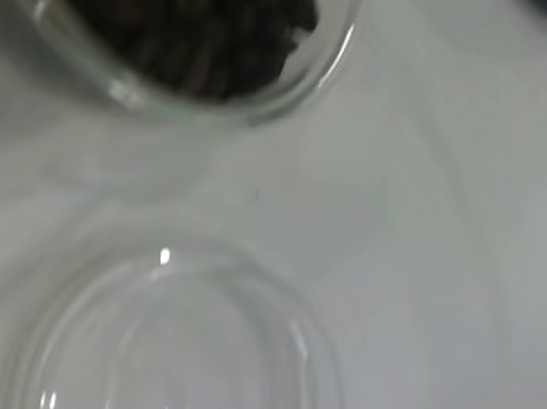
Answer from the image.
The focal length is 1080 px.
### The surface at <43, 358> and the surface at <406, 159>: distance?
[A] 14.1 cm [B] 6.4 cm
A

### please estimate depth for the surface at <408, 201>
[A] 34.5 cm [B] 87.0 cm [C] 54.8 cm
A

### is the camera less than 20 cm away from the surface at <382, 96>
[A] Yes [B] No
B

